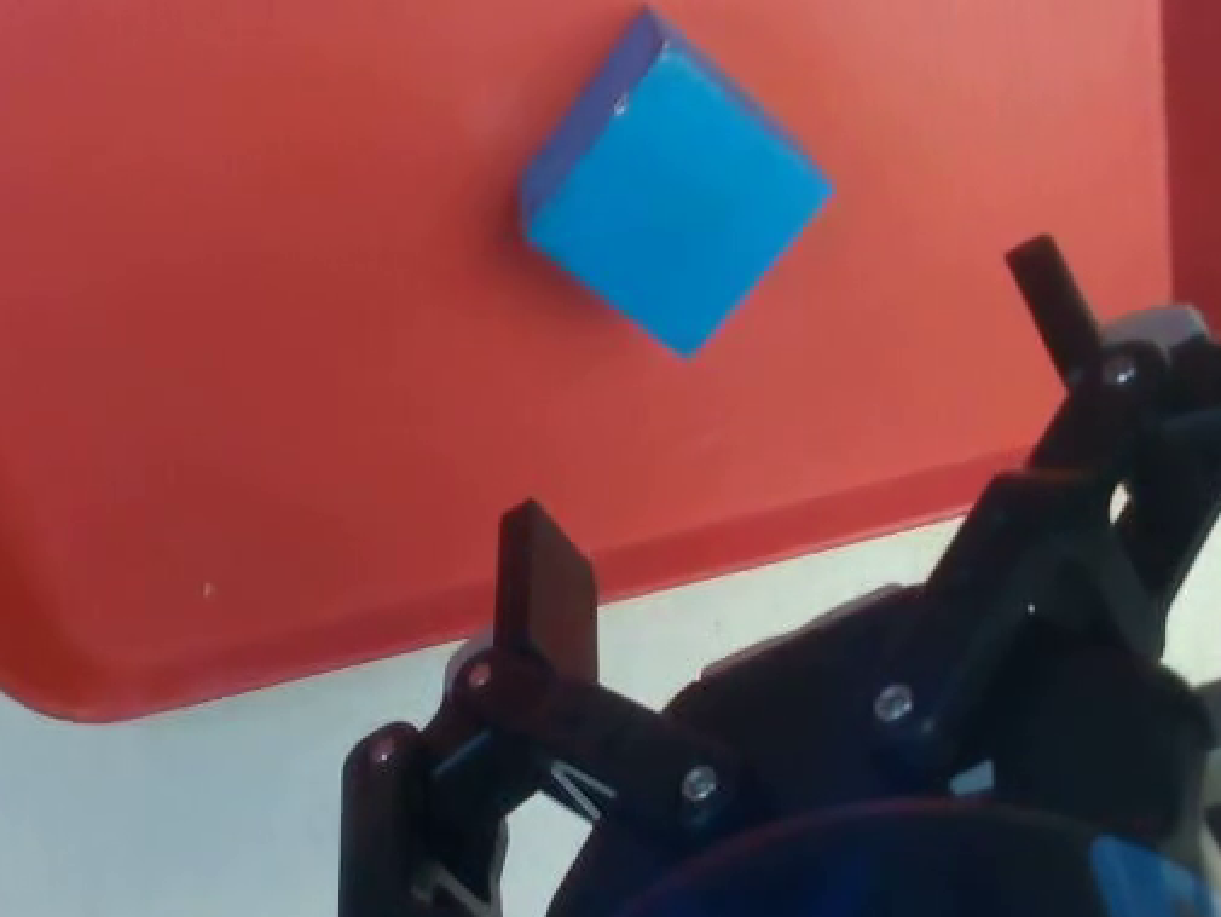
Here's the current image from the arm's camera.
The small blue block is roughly 2 in across.
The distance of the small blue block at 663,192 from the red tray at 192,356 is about 5 in.
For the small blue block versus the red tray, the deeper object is the red tray.
